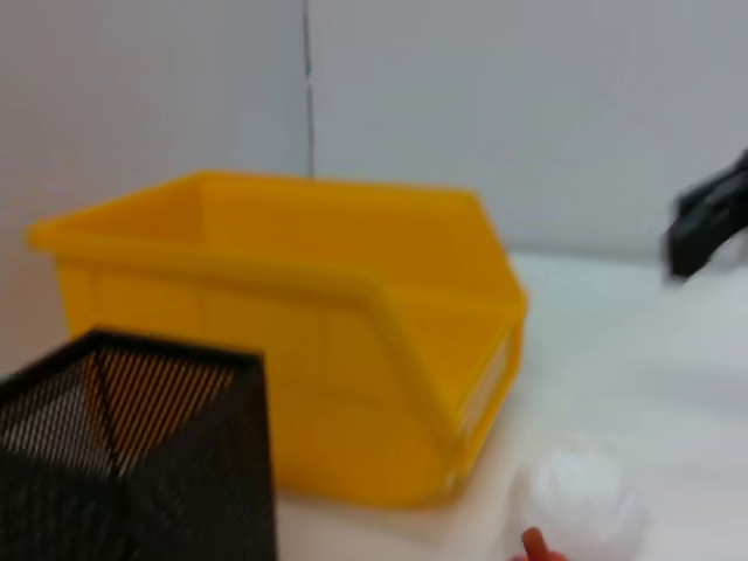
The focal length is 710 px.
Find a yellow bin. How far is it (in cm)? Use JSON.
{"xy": [352, 352], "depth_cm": 29.9}
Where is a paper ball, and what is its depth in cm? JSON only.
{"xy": [579, 504], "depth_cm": 28.7}
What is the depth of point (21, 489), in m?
0.195
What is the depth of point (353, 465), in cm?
32.5
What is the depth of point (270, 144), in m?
0.668
